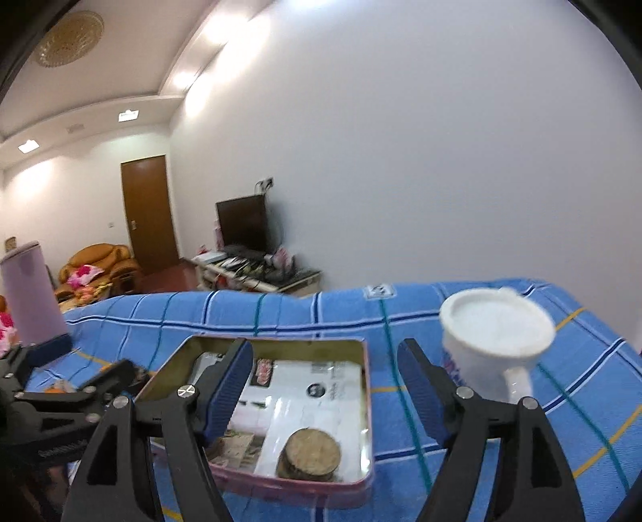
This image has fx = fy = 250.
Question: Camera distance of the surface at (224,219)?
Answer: 207 cm

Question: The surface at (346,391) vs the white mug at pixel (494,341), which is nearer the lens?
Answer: the white mug at pixel (494,341)

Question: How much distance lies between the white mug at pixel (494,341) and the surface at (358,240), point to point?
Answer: 127 cm

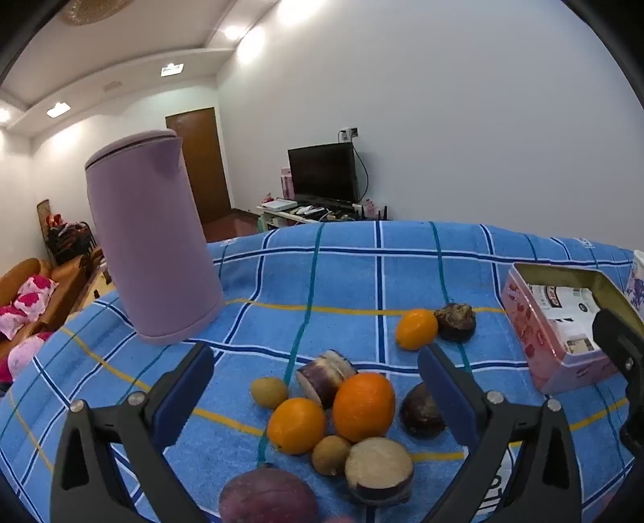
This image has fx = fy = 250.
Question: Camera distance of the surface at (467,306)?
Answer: 20 cm

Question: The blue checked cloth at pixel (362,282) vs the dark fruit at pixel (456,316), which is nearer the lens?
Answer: the dark fruit

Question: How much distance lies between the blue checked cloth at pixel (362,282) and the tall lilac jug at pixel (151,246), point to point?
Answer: 24 cm

